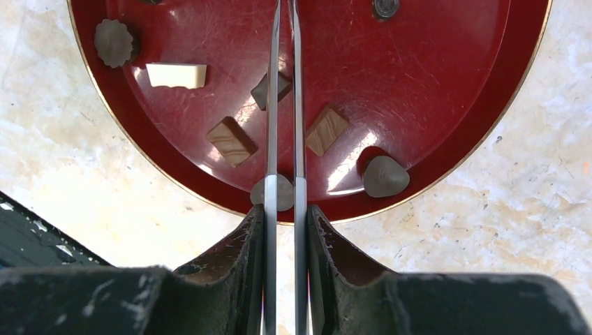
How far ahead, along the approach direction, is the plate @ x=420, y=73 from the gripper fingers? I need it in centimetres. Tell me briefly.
About 11.4 centimetres.
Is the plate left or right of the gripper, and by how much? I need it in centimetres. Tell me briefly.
Best guess: 9.5 centimetres right.
